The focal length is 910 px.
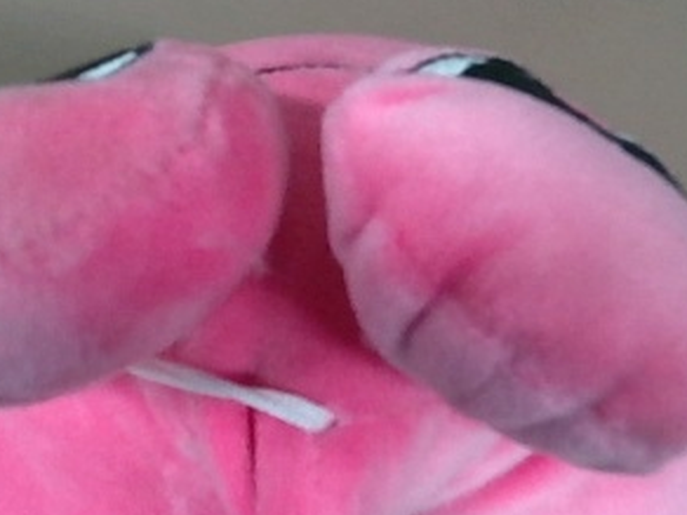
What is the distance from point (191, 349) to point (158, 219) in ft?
0.09

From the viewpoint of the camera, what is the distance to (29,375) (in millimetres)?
123

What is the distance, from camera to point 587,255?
12.1cm

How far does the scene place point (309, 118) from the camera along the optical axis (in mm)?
149

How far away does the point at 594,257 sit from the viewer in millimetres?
121

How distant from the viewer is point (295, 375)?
14.2 centimetres

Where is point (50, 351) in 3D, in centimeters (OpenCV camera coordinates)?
(-3.9, 1.2, 12.2)

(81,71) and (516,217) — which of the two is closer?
(516,217)

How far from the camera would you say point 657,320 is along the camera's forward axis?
0.12m

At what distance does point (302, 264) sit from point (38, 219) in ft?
0.13

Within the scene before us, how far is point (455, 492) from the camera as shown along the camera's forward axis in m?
0.14

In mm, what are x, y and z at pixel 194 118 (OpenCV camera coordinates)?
(-21, -20, 133)

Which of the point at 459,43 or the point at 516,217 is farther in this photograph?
the point at 459,43

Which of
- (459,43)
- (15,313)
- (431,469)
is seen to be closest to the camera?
(15,313)

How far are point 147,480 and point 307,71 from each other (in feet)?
0.25

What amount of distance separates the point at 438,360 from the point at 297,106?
51 mm

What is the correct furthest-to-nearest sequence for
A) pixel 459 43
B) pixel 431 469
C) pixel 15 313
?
pixel 459 43 > pixel 431 469 > pixel 15 313

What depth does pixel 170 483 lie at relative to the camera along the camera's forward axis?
0.15 metres

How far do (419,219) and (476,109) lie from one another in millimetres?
21

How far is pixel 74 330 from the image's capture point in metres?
0.12

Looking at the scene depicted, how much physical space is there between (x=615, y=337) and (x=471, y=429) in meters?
0.03

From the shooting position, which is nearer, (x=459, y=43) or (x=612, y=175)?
(x=612, y=175)

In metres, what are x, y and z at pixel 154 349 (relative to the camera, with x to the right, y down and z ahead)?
(-0.027, 0.013, 0.133)
